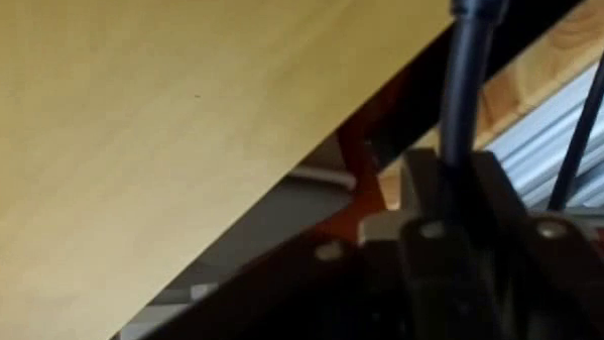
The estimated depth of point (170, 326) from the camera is 0.103 m.
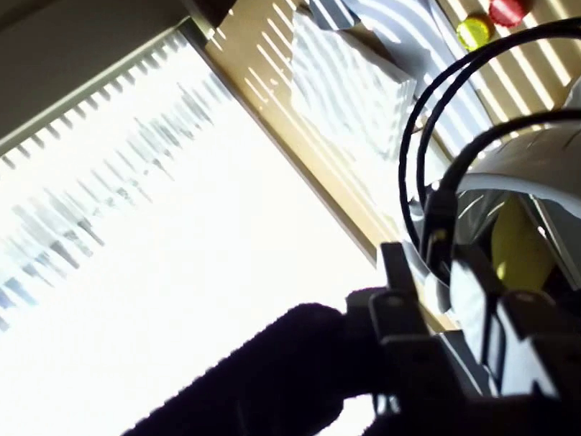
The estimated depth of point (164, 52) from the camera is 0.797 m.
